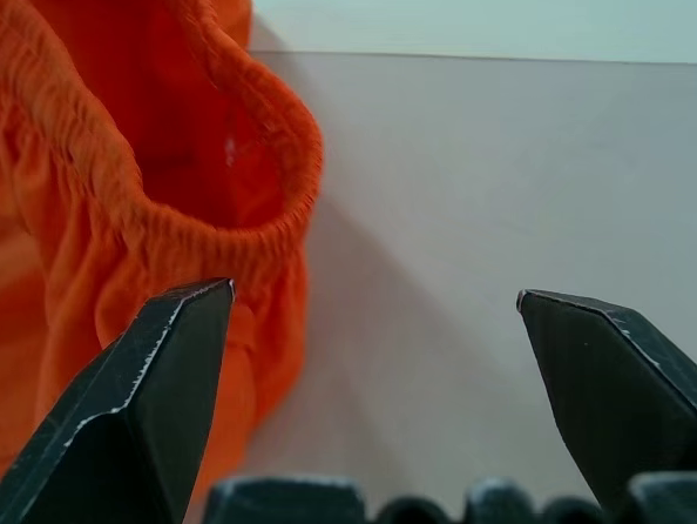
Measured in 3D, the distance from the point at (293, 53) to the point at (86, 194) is 0.230m.
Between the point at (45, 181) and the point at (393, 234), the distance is 0.140m.
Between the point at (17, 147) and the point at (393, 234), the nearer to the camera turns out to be the point at (17, 147).
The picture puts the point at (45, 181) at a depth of 0.148m.
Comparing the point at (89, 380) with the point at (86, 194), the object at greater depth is the point at (86, 194).
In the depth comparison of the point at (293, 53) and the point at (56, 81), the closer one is the point at (56, 81).
